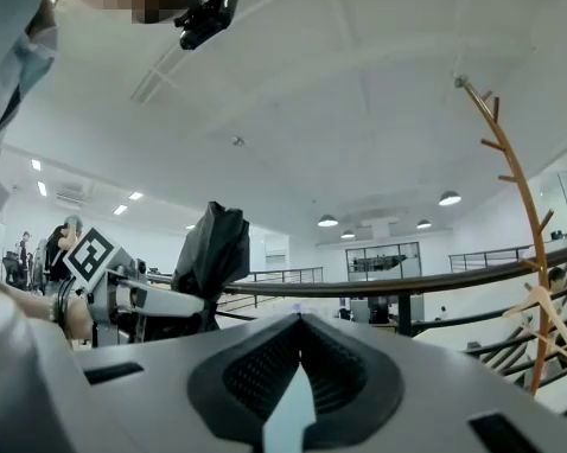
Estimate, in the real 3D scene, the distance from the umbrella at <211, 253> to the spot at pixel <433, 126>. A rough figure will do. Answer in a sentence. The straight-line distance between the umbrella at <211, 253> and the spot at pixel <433, 126> is 4.2 m.
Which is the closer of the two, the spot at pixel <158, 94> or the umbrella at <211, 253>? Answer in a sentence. Between the spot at pixel <158, 94> and the umbrella at <211, 253>, the one that comes first in depth is the umbrella at <211, 253>.
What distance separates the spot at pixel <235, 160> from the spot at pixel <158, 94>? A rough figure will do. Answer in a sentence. The spot at pixel <235, 160> and the spot at pixel <158, 94> are 1.9 m apart.
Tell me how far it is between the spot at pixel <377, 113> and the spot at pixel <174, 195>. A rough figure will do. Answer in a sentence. The segment joining the spot at pixel <377, 113> and the spot at pixel <174, 195> has a length of 3.8 m.
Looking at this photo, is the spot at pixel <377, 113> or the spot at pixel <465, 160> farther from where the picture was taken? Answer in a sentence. Of the spot at pixel <377, 113> and the spot at pixel <465, 160>, the one with the larger depth is the spot at pixel <465, 160>.
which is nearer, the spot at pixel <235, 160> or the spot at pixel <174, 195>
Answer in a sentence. Between the spot at pixel <235, 160> and the spot at pixel <174, 195>, the lens is nearest to the spot at pixel <174, 195>.
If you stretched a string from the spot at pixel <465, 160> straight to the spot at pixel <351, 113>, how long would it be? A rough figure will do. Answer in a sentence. Taking depth into account, the spot at pixel <465, 160> and the spot at pixel <351, 113> are 3.4 m apart.
